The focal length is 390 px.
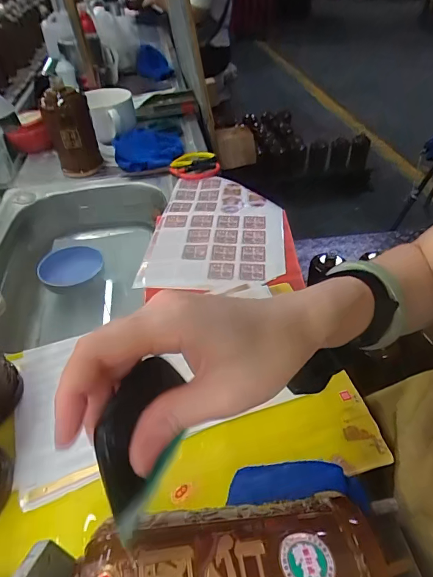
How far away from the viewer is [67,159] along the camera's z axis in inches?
31.65

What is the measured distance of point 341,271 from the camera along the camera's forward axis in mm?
314

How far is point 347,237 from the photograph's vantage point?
130.3 cm

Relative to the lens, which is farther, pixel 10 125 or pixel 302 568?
pixel 10 125

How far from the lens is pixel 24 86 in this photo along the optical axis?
49.33 inches

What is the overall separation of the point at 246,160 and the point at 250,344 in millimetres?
1039

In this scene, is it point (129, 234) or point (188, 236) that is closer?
point (188, 236)

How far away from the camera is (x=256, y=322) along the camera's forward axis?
207 millimetres

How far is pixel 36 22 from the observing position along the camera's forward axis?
5.207 ft

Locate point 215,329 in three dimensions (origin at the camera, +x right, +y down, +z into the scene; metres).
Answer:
(0.000, 0.021, 0.195)

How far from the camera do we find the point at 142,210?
33.05 inches

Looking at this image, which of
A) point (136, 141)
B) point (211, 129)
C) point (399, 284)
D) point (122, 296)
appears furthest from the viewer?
point (122, 296)

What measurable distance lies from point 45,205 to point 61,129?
0.16 meters

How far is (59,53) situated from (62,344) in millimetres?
1098

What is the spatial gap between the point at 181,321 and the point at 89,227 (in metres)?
0.73

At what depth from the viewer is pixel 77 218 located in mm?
823

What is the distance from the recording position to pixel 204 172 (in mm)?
799

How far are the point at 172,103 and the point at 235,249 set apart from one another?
76.9 centimetres

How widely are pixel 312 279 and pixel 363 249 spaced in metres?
0.40

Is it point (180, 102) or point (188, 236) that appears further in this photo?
point (180, 102)

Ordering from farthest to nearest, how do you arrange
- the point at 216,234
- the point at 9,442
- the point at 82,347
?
the point at 216,234, the point at 9,442, the point at 82,347

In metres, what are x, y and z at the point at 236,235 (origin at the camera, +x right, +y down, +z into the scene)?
(0.031, -0.084, 0.614)

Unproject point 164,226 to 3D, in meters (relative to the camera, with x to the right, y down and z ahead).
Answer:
(-0.087, -0.103, 0.649)
